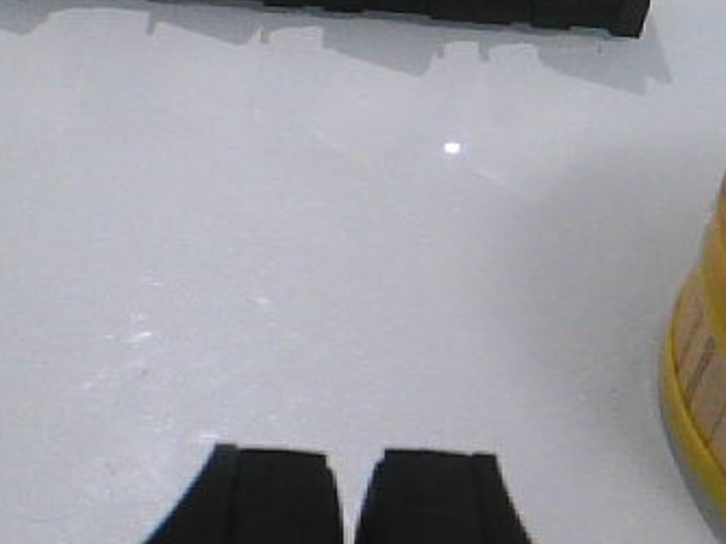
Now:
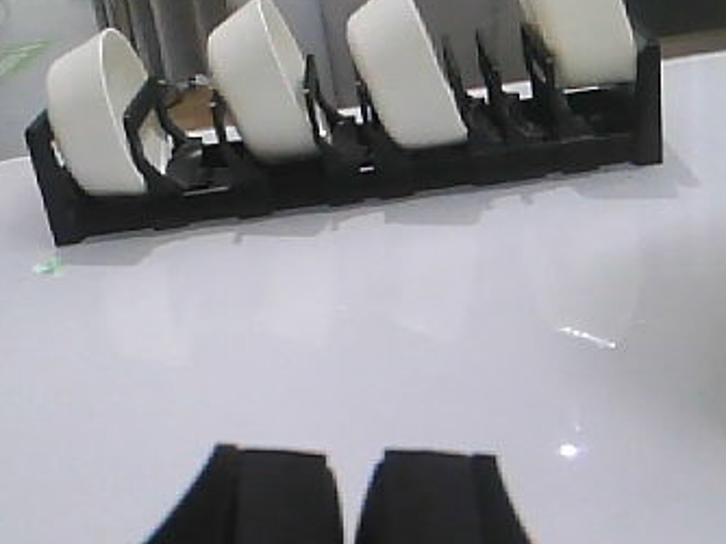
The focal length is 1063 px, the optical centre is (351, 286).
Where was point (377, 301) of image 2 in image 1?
[296, 164]
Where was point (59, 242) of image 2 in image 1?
out of view
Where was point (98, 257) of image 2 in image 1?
out of view
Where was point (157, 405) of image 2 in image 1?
[29, 262]
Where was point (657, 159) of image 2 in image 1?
[635, 33]
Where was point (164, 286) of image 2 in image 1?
[56, 76]
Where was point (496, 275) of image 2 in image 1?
[432, 159]
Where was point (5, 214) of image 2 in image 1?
out of view
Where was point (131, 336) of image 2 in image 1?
[10, 145]
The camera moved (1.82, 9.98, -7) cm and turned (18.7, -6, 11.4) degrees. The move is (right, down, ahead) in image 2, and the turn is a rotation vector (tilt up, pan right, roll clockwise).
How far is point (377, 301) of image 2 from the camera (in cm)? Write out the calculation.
Same point in image 1: (296, 164)
Lens distortion: small
With the camera's turn undone = (296, 164) rotated by (-18.7, 6, -11.4) degrees = (419, 515)
Shift in y = 515 - 301 = 214 px
Pixels from centre = 515 - 286 = 229 px
Depth = (focal length * move down - pixels from centre * move ahead) / shift = (1063 * 9.98 - 229 * (-7)) / 214 = (10608.74 - (-1603)) / 214 = 12211.74 / 214 = 57.1 cm
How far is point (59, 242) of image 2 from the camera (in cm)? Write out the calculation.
Same point in image 1: out of view, so can't triangulate
Estimated depth ≈ 70.3 cm
